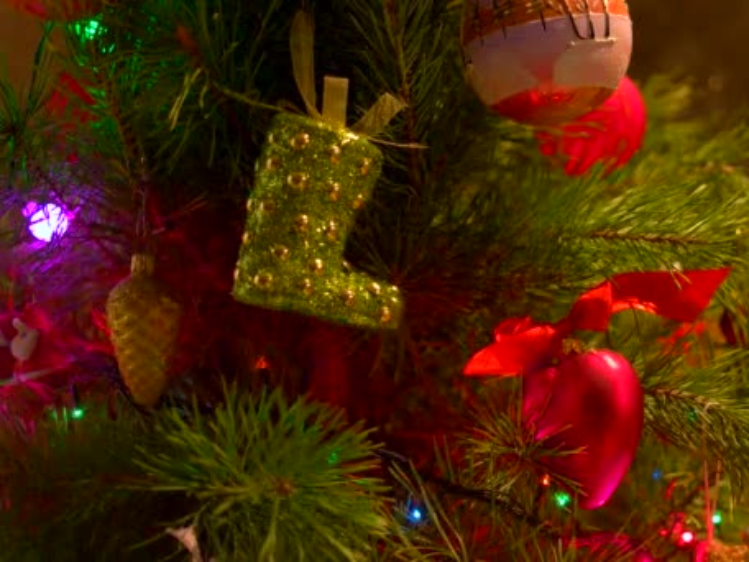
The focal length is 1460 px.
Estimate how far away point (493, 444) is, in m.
0.619
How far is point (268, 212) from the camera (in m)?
0.573
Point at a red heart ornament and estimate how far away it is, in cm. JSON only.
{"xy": [588, 419], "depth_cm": 61.0}
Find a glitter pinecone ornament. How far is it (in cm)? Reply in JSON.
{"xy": [143, 331], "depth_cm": 60.2}
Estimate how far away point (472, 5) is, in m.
0.629
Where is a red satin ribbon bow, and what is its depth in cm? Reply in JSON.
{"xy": [597, 317], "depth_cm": 64.6}
